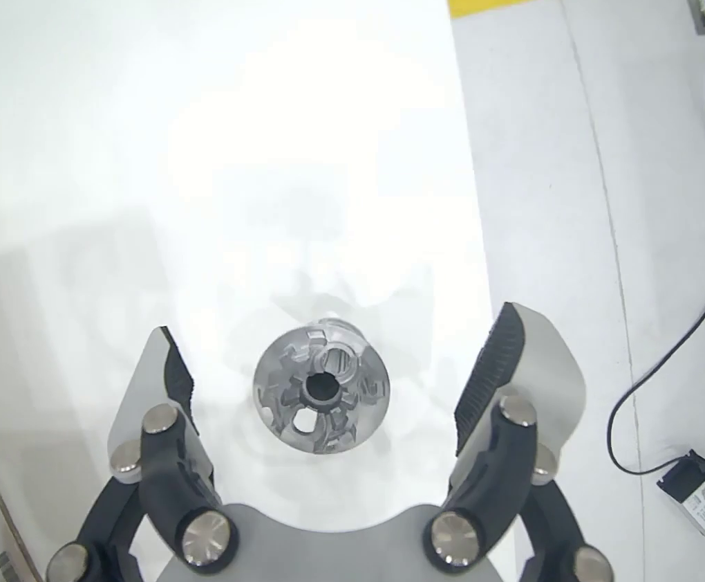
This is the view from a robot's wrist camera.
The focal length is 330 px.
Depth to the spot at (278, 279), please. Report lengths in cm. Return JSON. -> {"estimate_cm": 18.5}
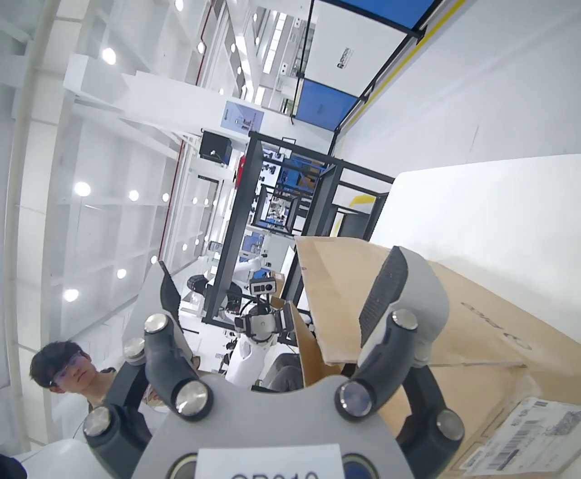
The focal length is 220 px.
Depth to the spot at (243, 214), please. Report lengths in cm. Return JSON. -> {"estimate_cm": 93.8}
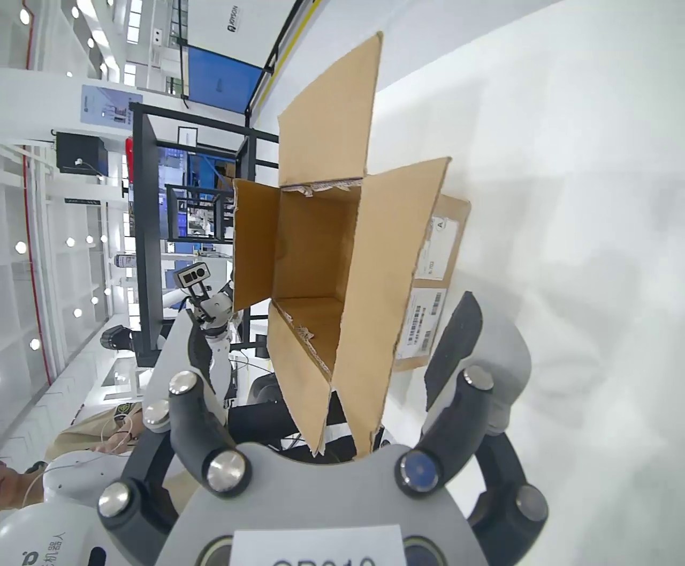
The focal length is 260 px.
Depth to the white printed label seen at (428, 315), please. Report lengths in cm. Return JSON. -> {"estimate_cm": 35.0}
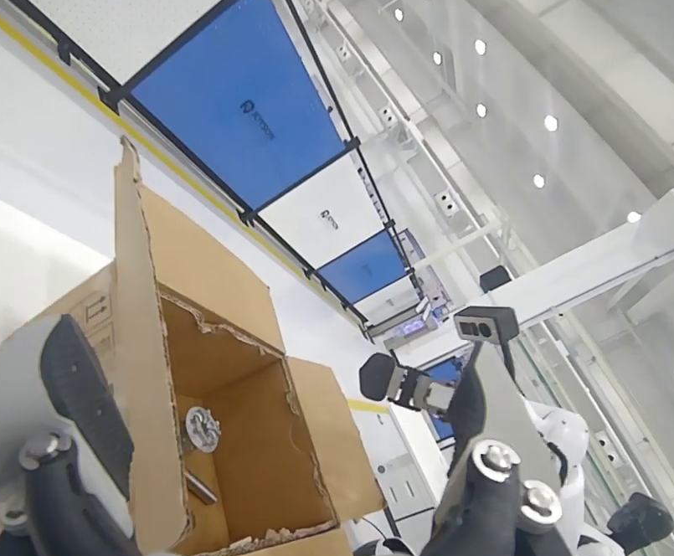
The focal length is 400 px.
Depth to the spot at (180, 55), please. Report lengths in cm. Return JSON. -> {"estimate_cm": 223.6}
